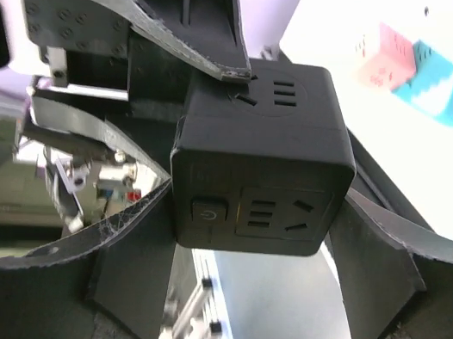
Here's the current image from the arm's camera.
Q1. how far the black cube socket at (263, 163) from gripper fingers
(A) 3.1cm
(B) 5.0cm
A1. (B)

